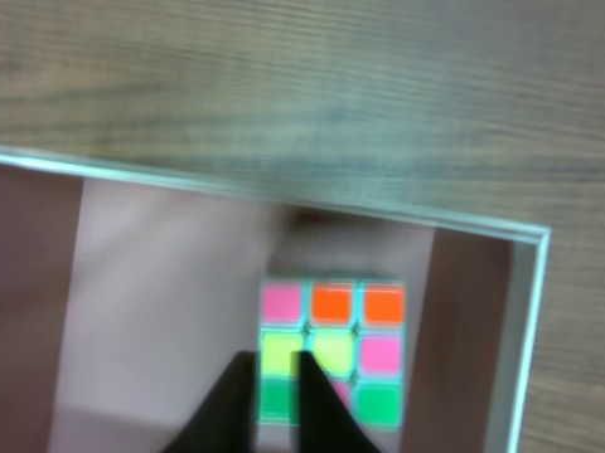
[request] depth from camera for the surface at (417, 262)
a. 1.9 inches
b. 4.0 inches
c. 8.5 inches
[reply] c
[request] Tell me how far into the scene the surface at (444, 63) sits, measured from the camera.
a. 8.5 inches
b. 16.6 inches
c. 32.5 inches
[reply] a
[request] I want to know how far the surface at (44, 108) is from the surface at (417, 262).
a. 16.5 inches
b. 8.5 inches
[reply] b
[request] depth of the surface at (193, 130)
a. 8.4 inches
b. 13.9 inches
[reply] a
